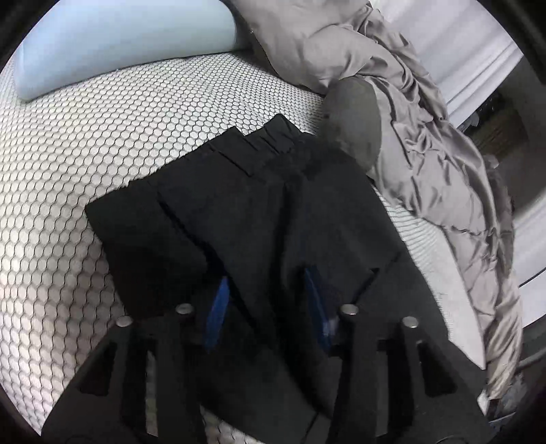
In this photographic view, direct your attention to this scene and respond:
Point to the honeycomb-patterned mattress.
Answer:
(85, 153)

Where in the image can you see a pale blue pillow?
(102, 37)

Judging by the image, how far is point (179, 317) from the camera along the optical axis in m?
0.07

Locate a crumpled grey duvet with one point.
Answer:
(426, 136)
